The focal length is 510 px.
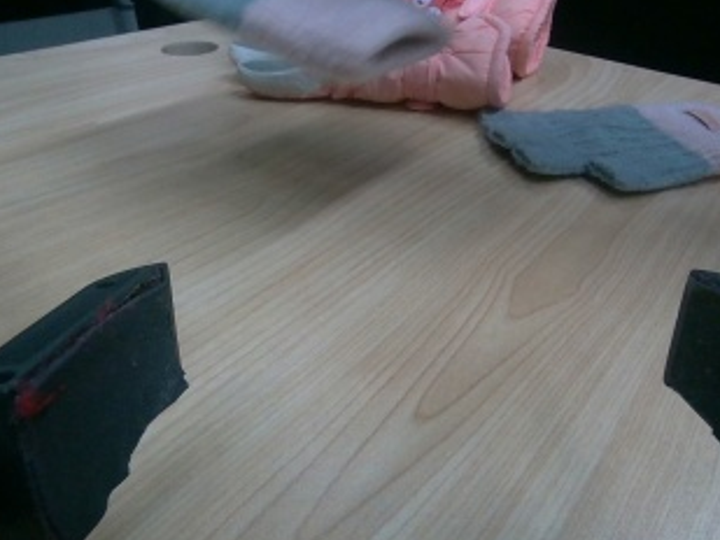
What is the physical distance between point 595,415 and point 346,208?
14.2 centimetres

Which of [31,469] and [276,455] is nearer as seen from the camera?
[31,469]

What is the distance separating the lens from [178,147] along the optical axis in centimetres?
29.5

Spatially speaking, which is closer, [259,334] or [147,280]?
[147,280]

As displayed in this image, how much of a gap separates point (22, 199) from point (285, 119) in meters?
0.155

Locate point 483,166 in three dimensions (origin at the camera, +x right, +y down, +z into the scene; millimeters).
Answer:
(70, -58, 283)

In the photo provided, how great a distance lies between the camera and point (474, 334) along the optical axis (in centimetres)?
17.9

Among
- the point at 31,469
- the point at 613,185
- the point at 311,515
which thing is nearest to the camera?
the point at 31,469

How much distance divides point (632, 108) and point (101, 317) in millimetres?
354

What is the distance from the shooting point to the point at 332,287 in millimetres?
198

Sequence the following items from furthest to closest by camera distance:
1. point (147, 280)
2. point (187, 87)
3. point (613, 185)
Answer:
point (187, 87)
point (613, 185)
point (147, 280)

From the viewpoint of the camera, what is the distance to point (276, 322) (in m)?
0.182

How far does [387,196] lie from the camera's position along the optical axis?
0.836ft

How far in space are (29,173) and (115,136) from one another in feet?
0.182

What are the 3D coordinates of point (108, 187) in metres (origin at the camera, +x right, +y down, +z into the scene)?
(-0.126, -0.042, 0.257)

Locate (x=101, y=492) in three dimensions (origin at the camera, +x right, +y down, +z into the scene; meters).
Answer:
(-0.036, 0.031, 0.071)

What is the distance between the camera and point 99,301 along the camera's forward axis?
74 millimetres

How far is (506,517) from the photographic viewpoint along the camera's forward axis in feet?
0.418

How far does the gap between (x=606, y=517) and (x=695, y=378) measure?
6.4 cm

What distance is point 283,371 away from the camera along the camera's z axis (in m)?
0.164

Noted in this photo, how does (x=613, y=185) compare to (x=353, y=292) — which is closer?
(x=353, y=292)

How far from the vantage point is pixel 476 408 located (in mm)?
154

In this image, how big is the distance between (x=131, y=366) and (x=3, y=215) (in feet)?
0.684
